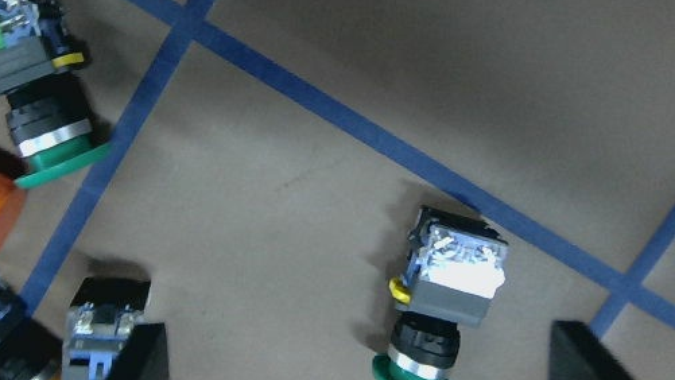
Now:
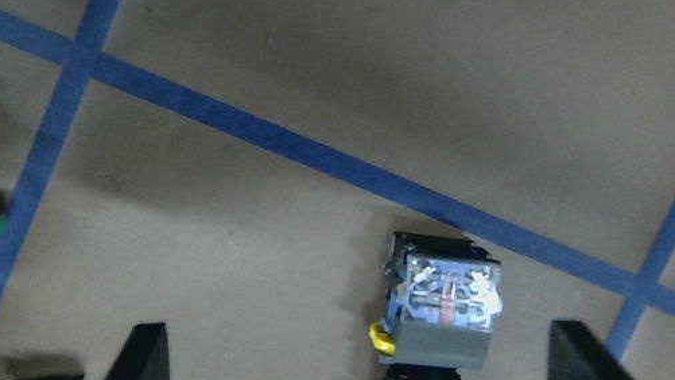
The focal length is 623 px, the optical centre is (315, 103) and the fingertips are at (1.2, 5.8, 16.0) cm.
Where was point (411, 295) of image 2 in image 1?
[429, 258]
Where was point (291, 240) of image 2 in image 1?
[335, 199]
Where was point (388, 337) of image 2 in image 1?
[405, 290]
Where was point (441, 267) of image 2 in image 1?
[458, 239]
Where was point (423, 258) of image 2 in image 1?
[444, 229]
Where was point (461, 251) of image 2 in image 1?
[476, 229]
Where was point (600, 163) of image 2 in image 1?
[607, 175]
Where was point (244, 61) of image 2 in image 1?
[319, 44]
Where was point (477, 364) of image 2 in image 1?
[476, 323]
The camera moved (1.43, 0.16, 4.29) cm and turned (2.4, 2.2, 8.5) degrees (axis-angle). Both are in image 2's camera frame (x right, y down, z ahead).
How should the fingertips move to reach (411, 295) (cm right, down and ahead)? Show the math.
Same point in image 1: (429, 258)
Lens distortion: small
Corrected for the turn = (429, 258) rotated by (-2.4, -2.2, -8.5) degrees = (429, 268)
Shift in y = 268 - 295 = -27 px
Pixels from centre = 268 - 103 = 165 px
Depth = (focal length · move down - pixels from centre · move ahead) / shift = (623 · 0.16 - 165 · 4.29) / (-27) = (99.68 - 707.85) / (-27) = -608.17 / (-27) = 22.5 cm
Right of the camera = (x - centre x) · depth / focal length = (411 - 315) · 22.5 / 623 = 3.5 cm
Down from the camera = (y - centre y) · depth / focal length = (295 - 103) · 22.5 / 623 = 6.9 cm
Offset = (right, down, depth) - fingertips = (3.5, 6.9, 22.5) - (1.2, 5.8, 16.0) = (2.3, 1.1, 6.5) cm
Is that point where the fingertips would close? no
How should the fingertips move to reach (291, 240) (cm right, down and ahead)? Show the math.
Same point in image 1: (335, 199)
Lens distortion: small
Corrected for the turn = (335, 199) rotated by (-2.4, -2.2, -8.5) degrees = (327, 223)
Shift in x = 327 - 291 = 36 px
Pixels from centre = 327 - 315 = 12 px
Depth = (focal length · move right - pixels from centre · move ahead) / shift = (623 · 1.43 - 12 · 4.29) / 36 = (890.89 - 51.48) / 36 = 839.41 / 36 = 23.3 cm
Right of the camera = (x - centre x) · depth / focal length = (291 - 315) · 23.3 / 623 = -0.9 cm
Down from the camera = (y - centre y) · depth / focal length = (240 - 103) · 23.3 / 623 = 5.1 cm
Offset = (right, down, depth) - fingertips = (-0.9, 5.1, 23.3) - (1.2, 5.8, 16.0) = (-2.1, -0.7, 7.3) cm
Is that point where the fingertips would close? no
